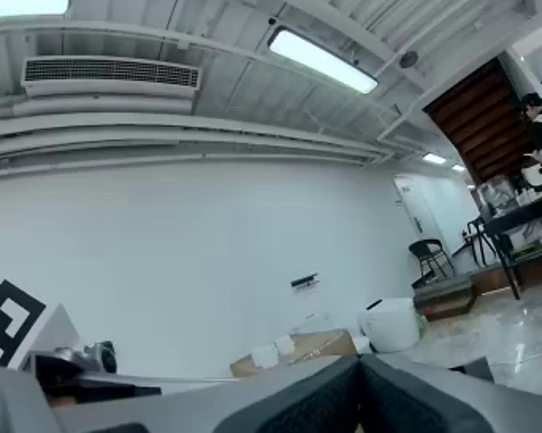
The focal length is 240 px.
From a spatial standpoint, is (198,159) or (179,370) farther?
(198,159)

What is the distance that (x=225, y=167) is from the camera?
2578 millimetres

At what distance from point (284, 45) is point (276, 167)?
1.478 meters

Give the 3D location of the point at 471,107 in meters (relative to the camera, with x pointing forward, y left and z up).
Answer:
(2.500, -2.725, 1.708)

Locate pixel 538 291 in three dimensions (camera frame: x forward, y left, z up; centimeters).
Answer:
(122.8, -238.1, -68.6)

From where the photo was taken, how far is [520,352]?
789mm

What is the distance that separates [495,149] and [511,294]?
263.7 cm

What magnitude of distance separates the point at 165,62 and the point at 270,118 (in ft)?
4.379

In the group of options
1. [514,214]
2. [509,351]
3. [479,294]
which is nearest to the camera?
[509,351]

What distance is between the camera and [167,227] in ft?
6.728

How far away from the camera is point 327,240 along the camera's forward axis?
8.896 ft

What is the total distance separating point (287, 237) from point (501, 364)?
214.2cm

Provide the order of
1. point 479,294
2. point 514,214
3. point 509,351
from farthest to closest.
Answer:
point 479,294 > point 514,214 > point 509,351

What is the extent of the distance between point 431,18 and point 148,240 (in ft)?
10.471

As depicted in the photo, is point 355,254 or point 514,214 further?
point 355,254

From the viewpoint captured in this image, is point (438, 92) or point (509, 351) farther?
point (438, 92)

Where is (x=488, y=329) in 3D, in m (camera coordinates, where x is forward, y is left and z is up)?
(1.272, -1.696, -0.937)

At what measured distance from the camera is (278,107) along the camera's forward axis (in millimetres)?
2603

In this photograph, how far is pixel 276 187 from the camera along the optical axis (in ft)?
8.980

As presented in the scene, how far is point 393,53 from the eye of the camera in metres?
1.965

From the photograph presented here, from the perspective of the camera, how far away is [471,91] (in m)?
2.352

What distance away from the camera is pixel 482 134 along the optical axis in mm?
2672

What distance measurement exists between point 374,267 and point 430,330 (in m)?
1.095
